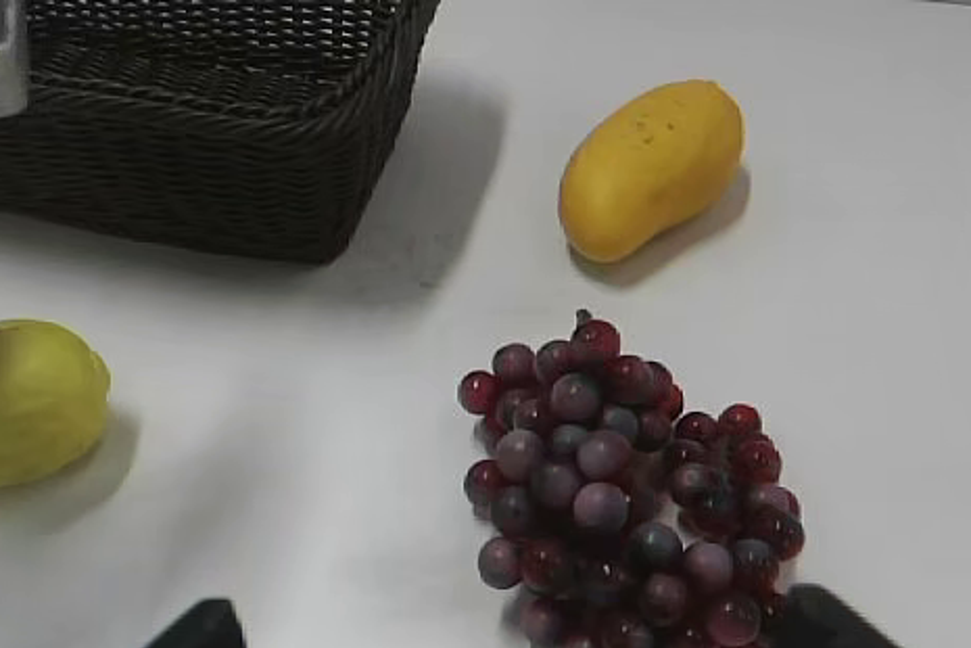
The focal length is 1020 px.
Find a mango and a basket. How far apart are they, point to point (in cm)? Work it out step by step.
Mango: at (650, 166), depth ≈ 41.9 cm
Basket: at (188, 107), depth ≈ 38.5 cm
Gap across the image ≈ 17.7 cm
Depth gap = 41.9 - 38.5 = 3.4 cm
Straight-line distance = √(gap across the image² + depth gap²) = √(17.7² + 3.4²) = 18.0 cm
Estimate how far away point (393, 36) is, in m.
0.409
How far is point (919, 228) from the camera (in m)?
0.446
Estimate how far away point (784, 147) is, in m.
0.488
